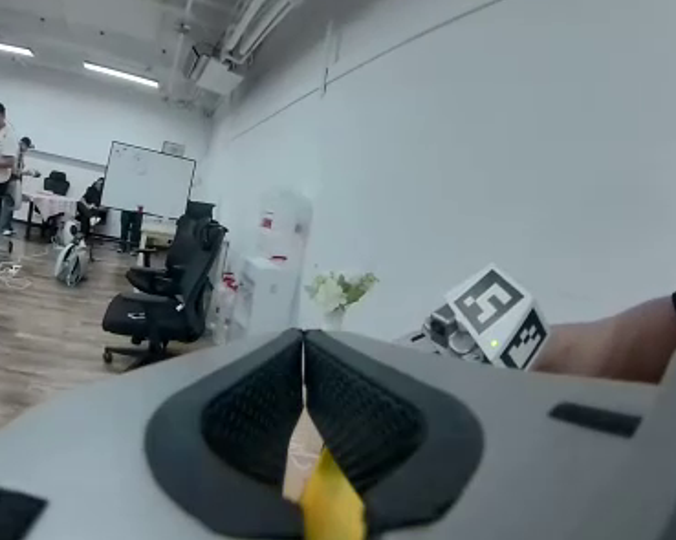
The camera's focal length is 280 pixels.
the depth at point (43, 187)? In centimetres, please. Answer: 327.2 cm.
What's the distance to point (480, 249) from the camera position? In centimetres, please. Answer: 96.4 cm.
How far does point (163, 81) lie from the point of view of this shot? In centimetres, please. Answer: 349.3 cm.
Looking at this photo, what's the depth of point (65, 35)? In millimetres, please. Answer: 1984 mm.
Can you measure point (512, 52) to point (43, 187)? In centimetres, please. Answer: 665.6 cm.
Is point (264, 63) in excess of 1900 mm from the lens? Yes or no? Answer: Yes.
